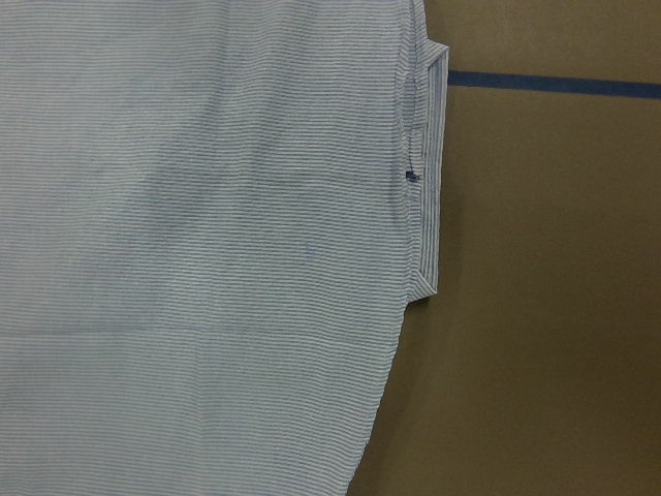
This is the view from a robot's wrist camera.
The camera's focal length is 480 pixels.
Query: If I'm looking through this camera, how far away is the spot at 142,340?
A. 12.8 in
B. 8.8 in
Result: A
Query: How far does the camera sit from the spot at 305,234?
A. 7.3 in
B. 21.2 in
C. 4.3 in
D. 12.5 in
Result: D
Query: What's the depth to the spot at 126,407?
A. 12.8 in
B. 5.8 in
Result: A
